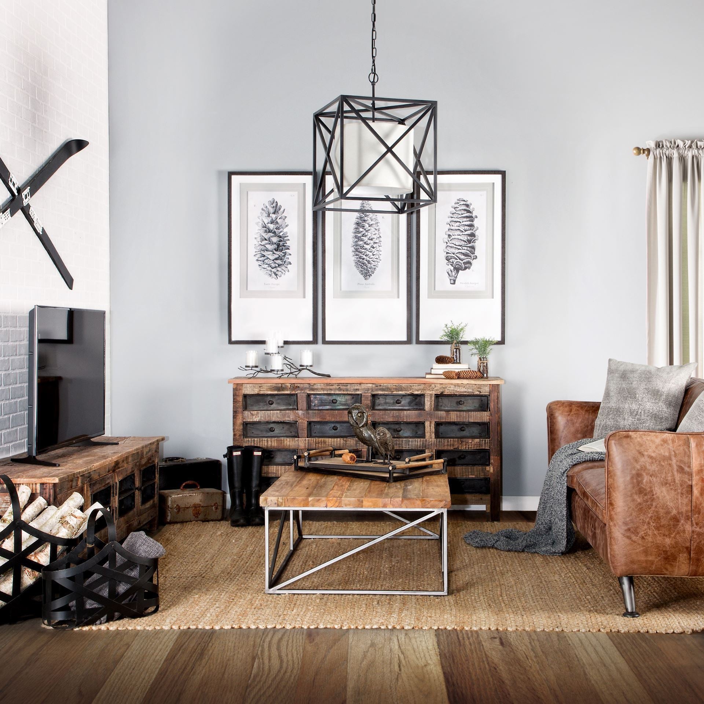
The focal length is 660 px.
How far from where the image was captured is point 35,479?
262 centimetres

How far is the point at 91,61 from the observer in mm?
4066

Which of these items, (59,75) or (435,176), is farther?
(59,75)

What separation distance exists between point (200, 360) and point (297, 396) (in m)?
0.81

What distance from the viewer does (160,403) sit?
4.31 meters

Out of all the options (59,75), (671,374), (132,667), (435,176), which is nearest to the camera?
(132,667)

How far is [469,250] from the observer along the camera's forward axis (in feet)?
13.8

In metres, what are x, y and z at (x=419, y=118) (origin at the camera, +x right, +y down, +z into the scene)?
(0.25, -0.86, 2.40)

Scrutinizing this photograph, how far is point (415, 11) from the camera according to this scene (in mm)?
4199

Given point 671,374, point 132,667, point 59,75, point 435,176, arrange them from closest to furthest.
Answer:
point 132,667, point 435,176, point 671,374, point 59,75

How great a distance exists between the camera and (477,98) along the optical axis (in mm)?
4191

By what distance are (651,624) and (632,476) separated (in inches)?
21.1

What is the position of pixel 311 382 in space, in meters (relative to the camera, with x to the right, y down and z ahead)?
(-0.24, 0.18, 3.88)

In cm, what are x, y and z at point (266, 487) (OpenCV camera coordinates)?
(-51, 80, 387)

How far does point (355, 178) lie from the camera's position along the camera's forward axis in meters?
2.37

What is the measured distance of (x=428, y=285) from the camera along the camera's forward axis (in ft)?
13.8

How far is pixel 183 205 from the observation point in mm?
4254

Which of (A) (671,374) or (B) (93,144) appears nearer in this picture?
(A) (671,374)

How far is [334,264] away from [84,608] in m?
2.52

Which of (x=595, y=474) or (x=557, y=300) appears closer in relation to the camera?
(x=595, y=474)

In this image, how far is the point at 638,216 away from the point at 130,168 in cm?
328

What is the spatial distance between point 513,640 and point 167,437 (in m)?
2.63

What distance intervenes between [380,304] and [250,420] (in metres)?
1.12
